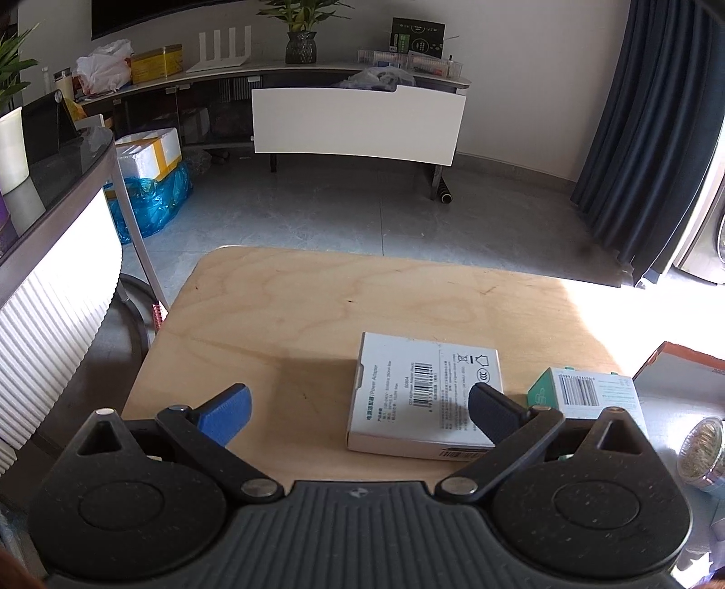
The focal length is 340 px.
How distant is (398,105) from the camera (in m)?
0.775

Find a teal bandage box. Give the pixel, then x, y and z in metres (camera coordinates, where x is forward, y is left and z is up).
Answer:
(589,394), at (0.157, -0.128, -0.046)

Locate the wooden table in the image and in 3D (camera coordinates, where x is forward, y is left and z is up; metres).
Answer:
[317,317], at (0.221, 0.029, -0.003)

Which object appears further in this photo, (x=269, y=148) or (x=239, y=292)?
(x=269, y=148)

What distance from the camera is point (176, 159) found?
89.4 centimetres

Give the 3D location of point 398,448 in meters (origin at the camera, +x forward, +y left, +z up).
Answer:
(0.151, -0.017, -0.064)

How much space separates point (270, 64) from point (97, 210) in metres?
0.860

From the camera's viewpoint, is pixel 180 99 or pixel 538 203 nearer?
pixel 180 99

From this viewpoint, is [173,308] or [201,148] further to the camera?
[201,148]

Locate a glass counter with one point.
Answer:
(59, 181)

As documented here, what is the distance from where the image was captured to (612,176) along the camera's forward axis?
94.8 cm

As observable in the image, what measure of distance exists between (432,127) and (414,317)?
798 millimetres

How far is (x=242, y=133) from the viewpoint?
1046mm

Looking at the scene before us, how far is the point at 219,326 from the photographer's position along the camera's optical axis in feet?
0.688

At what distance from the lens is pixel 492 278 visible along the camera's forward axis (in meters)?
0.265

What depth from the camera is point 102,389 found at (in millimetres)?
518

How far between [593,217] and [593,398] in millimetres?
1292

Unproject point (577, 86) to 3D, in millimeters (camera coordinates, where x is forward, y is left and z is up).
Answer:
(943, -879, 927)

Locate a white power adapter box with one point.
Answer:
(426, 394)

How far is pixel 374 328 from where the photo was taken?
219mm
